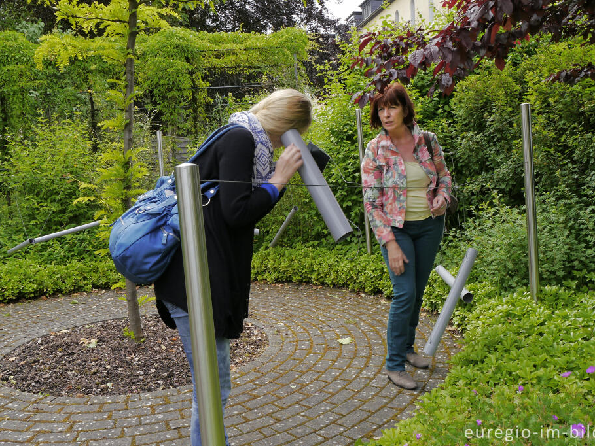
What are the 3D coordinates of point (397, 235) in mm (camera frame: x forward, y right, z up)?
(3064, 640, -82)

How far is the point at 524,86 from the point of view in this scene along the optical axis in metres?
5.94

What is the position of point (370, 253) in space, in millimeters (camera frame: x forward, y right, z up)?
(6276, 951, -398)

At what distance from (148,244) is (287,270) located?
4.92m

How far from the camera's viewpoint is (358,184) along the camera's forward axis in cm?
691

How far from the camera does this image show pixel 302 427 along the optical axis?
9.06 ft

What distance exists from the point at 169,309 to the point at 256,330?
2729mm

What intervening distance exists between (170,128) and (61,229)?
5247 mm

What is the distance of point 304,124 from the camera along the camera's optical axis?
2010mm

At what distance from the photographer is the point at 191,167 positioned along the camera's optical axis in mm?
1346

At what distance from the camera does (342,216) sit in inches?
67.6

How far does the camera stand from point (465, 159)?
6154mm

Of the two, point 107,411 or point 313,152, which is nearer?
point 313,152

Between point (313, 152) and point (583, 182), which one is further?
point (583, 182)

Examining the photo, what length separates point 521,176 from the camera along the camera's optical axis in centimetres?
553

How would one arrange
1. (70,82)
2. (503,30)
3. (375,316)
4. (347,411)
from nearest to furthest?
(347,411) → (503,30) → (375,316) → (70,82)

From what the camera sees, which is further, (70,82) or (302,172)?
(70,82)

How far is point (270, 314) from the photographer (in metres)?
5.19

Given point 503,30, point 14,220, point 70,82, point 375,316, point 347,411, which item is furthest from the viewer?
point 70,82

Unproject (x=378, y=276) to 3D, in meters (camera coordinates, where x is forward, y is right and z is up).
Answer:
(5.69, 0.96, -0.64)

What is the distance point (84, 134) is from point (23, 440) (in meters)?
7.74

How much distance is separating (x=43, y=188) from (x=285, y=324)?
564 centimetres

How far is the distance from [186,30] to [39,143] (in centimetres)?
563
